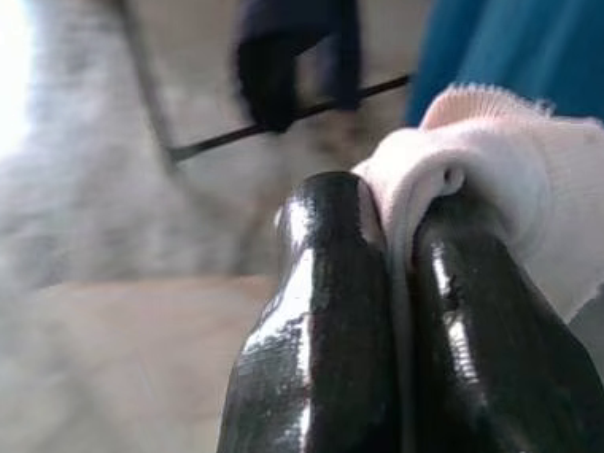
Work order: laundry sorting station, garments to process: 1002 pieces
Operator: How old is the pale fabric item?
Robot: I can't tell its age from the photo.
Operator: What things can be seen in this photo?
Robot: There are two shiny black gripper fingers, a pale ribbed cloth, a blue-green item, a dark hanging item and a thin dark bar.
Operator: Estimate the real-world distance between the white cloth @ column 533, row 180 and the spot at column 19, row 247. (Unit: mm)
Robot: 950
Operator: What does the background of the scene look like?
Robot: It is a blurry area with a mottled grey and beige surface and bright light at the left.
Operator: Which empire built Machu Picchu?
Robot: Machu Picchu was built by the Inca Empire.
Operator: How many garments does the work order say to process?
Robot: 1002 pieces
